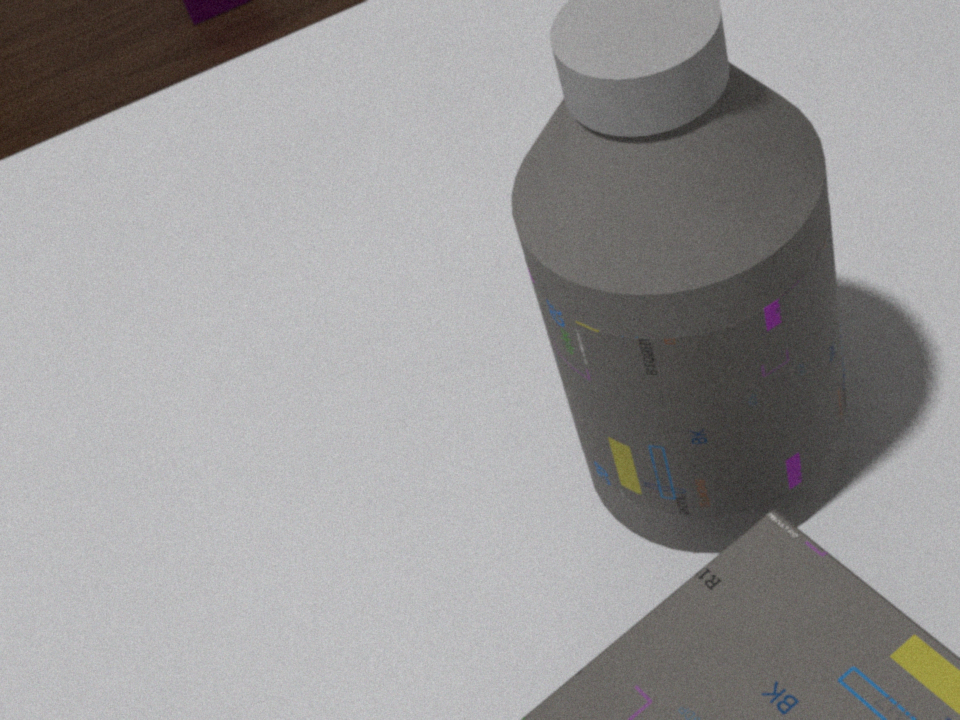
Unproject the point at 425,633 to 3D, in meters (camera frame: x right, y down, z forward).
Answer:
(-0.012, 0.061, 0.347)

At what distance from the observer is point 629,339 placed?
293 millimetres

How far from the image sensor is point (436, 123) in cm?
46.1

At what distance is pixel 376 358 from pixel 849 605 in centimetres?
15.3

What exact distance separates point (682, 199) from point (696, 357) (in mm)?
33

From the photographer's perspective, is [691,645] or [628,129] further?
[691,645]

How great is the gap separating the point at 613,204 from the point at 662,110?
0.066ft

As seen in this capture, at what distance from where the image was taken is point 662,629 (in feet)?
0.99

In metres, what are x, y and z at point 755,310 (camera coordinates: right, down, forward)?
(0.051, -0.009, 0.288)

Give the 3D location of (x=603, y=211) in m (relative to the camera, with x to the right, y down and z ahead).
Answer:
(0.022, -0.027, 0.281)

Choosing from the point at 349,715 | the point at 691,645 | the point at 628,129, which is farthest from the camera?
the point at 349,715

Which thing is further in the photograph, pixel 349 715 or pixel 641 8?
pixel 349 715

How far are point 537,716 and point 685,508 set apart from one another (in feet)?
0.20

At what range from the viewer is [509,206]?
0.43 metres

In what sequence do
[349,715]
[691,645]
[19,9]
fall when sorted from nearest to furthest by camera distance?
[691,645]
[349,715]
[19,9]

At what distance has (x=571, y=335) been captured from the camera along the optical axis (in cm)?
30.4

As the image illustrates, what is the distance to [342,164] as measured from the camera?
0.46 meters

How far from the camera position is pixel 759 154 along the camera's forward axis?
0.28m

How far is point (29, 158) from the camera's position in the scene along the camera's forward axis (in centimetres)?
49.6

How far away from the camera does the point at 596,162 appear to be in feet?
0.92

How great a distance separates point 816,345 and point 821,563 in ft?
0.14

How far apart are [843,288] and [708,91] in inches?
5.00
